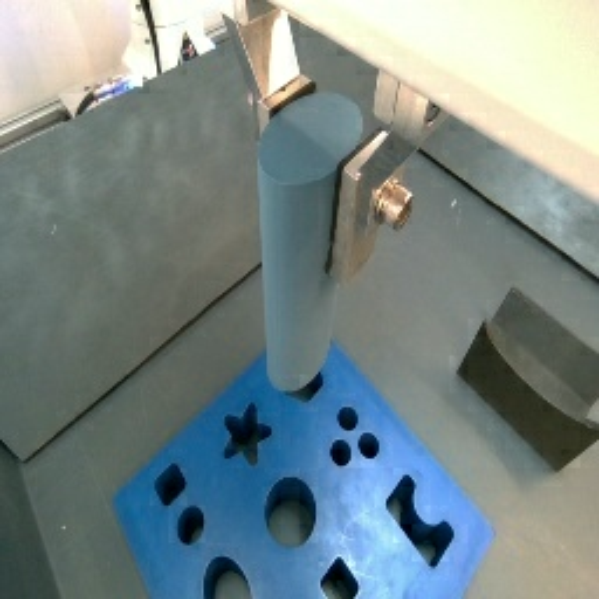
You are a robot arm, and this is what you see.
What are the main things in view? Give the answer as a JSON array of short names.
["grey-blue peg", "blue board with shaped holes", "dark grey block with a curved cut-out", "metal gripper fingers", "grey panels"]
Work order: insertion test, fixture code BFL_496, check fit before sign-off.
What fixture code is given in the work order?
BFL_496
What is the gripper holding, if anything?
The gripper is holding a grey-blue peg upright between its metal fingers.
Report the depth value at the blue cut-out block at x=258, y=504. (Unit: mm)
308 mm
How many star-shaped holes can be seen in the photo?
There is one star-shaped hole.
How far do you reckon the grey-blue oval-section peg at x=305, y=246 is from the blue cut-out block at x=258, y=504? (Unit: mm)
232 mm
